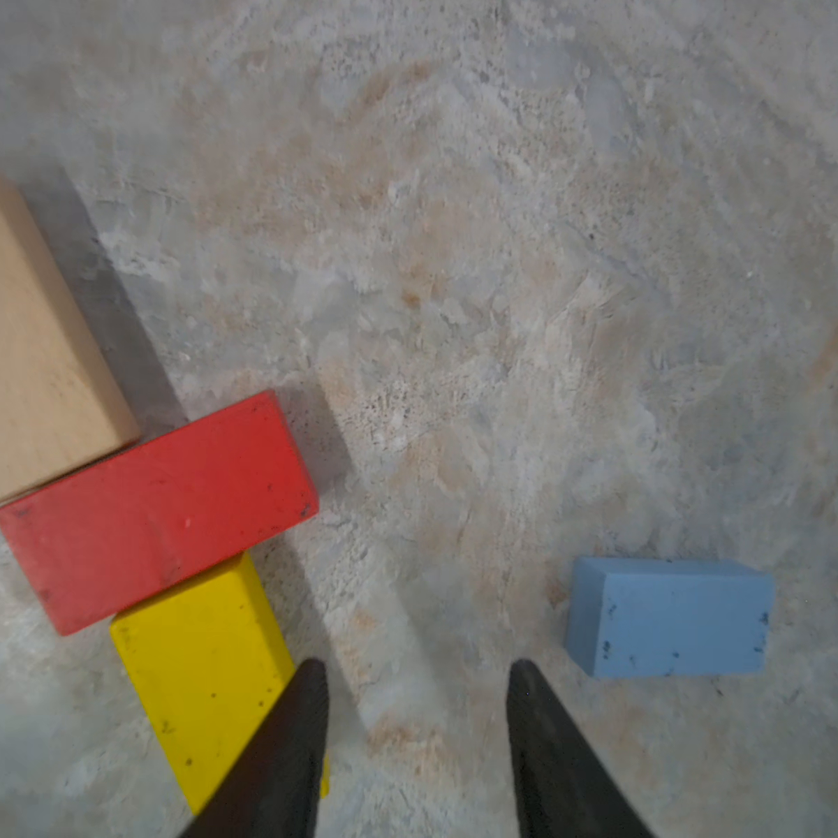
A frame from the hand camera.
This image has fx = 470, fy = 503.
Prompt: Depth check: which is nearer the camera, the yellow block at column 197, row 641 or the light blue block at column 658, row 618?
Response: The yellow block, by the look of it.

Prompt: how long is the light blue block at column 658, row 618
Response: Estimated 6.4 cm.

